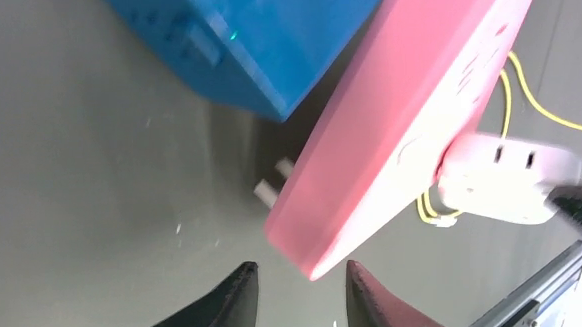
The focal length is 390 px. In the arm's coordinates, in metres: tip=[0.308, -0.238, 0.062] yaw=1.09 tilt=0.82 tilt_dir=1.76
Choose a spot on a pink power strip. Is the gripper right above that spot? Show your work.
Pink power strip: pixel (416, 85)
Going straight down, the gripper lands at: (235, 230)
Offset right in the picture ≈ 0.024 m
Offset up in the picture ≈ 0.067 m
Picture right, in the arm's axes = (cos(yaw), sin(yaw)) = (cos(1.09), sin(1.09)) = (0.462, 0.887)
Picture up, in the arm's axes = (-sin(yaw), cos(yaw)) = (-0.887, 0.462)
Move = offset right * picture right + offset up * picture up = 0.024 * (0.462, 0.887) + 0.067 * (-0.887, 0.462) = (-0.048, 0.052) m
New position = tip + move = (0.308, -0.238) + (-0.048, 0.052) = (0.260, -0.186) m
Distance to move = sqrt((-0.048)^2 + 0.052^2) = 0.071 m
Lined up (within 0.02 m)? 0.071 >= 0.02, so no
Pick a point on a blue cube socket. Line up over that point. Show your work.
Blue cube socket: pixel (251, 44)
Going straight down, the gripper lands at: (235, 230)
Offset right in the picture ≈ -0.026 m, after correcting for the viewing angle (in raw pixels, the point is right of the landing spot)
Offset up in the picture ≈ 0.078 m
Picture right, in the arm's axes = (cos(yaw), sin(yaw)) = (cos(1.09), sin(1.09)) = (0.462, 0.887)
Picture up, in the arm's axes = (-sin(yaw), cos(yaw)) = (-0.887, 0.462)
Move = offset right * picture right + offset up * picture up = -0.026 * (0.462, 0.887) + 0.078 * (-0.887, 0.462) = (-0.081, 0.013) m
New position = tip + move = (0.308, -0.238) + (-0.081, 0.013) = (0.227, -0.225) m
Distance to move = sqrt((-0.081)^2 + 0.013^2) = 0.082 m
Lined up already (within 0.02 m)? 0.082 >= 0.02, so no
